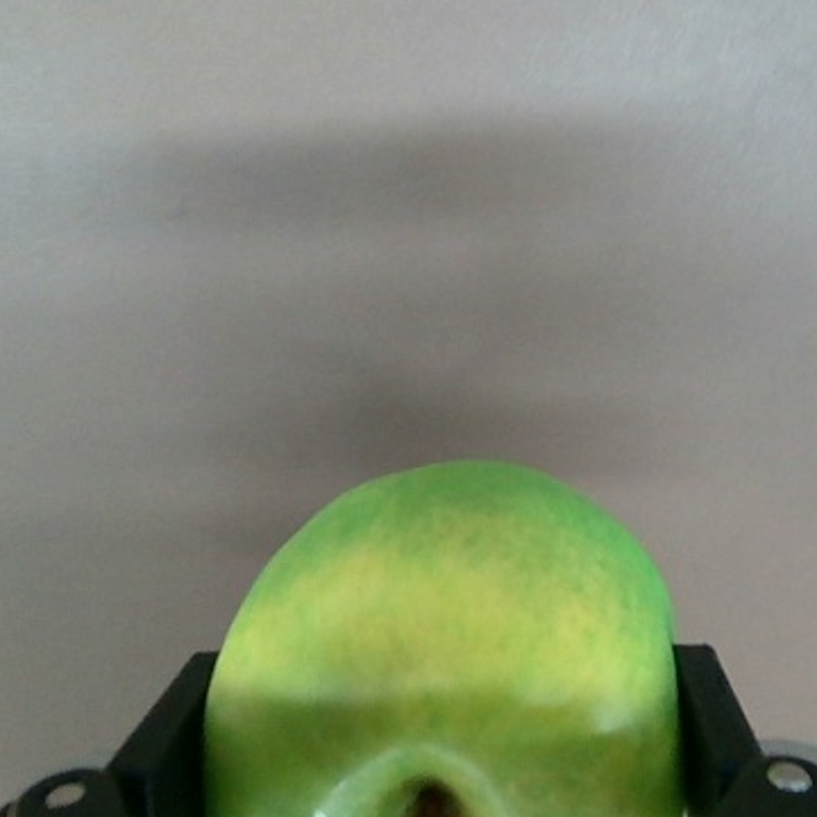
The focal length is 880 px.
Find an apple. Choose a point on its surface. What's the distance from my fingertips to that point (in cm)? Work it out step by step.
Where the fingertips would meet: pixel (453, 675), depth ≈ 16.4 cm
Apple: pixel (443, 704), depth ≈ 12.0 cm
Ahead = object depth - fingertip depth = 12.0 - 16.4 = -4.4 cm
Right of the fingertips ≈ 0.2 cm
Down from the fingertips ≈ -1.2 cm
Total distance = √(ahead² + right² + down²) = √((-4.4)² + 0.2² + (-1.2)²) = 4.6 cm
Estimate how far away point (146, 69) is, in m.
0.293
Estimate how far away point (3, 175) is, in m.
0.308
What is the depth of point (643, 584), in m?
0.145
